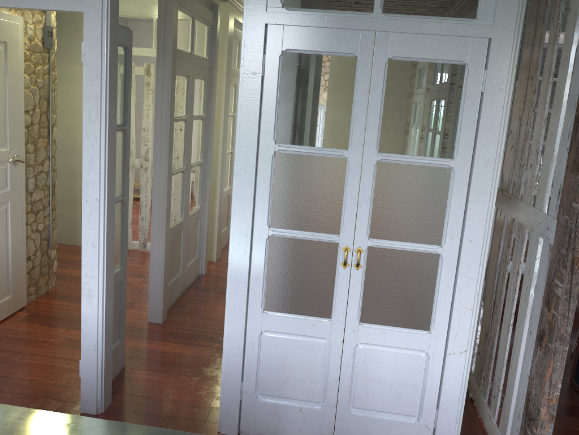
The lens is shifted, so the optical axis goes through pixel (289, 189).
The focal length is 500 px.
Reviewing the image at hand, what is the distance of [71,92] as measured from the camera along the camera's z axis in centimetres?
550

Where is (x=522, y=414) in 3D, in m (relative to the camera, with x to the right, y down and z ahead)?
(1.14, 1.10, 2.44)

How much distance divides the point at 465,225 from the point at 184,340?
2339 mm

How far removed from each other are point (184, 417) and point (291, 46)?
214cm

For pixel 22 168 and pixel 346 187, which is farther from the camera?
pixel 22 168

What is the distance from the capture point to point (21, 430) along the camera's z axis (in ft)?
5.59

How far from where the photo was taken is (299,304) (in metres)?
2.61

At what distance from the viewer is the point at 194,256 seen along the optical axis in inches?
196

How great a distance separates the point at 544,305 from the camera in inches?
91.1

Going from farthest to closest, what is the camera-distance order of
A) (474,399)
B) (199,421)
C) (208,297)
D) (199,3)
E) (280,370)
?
(208,297), (199,3), (474,399), (199,421), (280,370)

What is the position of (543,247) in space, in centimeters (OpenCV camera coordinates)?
(122, 28, 241)

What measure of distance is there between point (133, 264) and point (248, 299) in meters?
3.05

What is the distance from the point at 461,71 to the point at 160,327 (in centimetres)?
293

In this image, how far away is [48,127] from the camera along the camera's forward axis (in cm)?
425

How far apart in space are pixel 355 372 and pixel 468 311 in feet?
2.19

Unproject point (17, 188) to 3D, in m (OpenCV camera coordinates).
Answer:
(-2.10, -0.01, 3.86)

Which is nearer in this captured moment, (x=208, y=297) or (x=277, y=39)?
(x=277, y=39)

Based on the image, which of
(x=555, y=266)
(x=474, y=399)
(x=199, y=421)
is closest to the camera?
(x=555, y=266)

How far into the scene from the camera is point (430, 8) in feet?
7.55

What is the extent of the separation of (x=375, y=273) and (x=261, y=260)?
59cm

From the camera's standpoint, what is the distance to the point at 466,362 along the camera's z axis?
2.54m

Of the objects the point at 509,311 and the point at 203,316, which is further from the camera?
the point at 203,316

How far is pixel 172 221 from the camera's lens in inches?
222
